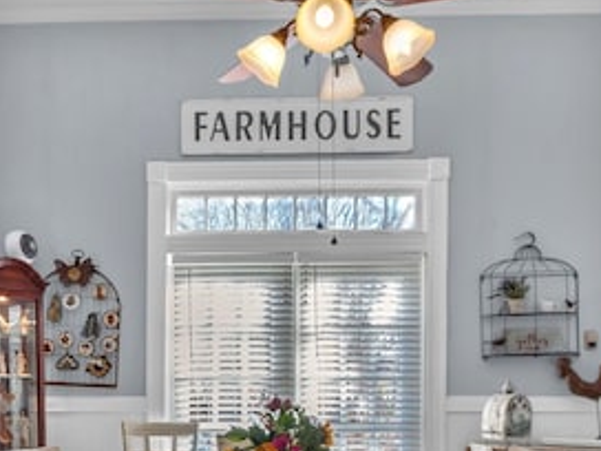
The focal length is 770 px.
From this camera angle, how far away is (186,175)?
462cm

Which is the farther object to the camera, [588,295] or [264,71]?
[588,295]

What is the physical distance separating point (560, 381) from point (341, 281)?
140 centimetres

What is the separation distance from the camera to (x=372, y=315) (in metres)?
4.60

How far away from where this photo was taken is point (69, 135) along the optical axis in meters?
4.64

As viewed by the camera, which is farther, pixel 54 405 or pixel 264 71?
pixel 54 405

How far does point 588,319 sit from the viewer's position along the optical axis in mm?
4581

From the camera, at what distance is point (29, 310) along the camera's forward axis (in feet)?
13.4

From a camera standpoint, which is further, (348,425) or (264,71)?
(348,425)

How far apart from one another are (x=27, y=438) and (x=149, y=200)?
5.09 feet

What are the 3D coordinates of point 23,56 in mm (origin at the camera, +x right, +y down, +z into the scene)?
(-1699, -1020, 4712)

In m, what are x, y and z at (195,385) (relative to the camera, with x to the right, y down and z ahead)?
(-0.63, 0.96, 4.48)

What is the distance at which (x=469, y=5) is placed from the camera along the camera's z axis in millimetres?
4766

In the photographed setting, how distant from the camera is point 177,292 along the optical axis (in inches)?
180

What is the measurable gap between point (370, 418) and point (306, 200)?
1373 mm

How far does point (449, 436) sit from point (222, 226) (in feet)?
6.06

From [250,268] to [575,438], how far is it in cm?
212

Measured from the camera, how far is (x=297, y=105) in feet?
15.3

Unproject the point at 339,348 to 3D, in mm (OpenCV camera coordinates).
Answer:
(227, 742, 4559)

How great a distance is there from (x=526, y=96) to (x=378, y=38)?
221cm

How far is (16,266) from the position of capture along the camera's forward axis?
3.97 metres
